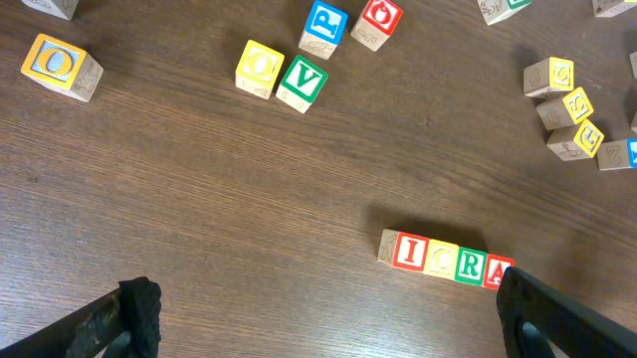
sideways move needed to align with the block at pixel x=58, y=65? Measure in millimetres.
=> left by 175
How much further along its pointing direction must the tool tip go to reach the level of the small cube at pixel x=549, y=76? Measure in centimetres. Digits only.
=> 26.4
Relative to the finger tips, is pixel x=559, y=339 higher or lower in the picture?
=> lower
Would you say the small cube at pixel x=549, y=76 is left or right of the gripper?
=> right
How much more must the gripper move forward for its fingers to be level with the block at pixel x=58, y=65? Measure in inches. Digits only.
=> 6.2
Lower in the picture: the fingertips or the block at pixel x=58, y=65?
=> the fingertips
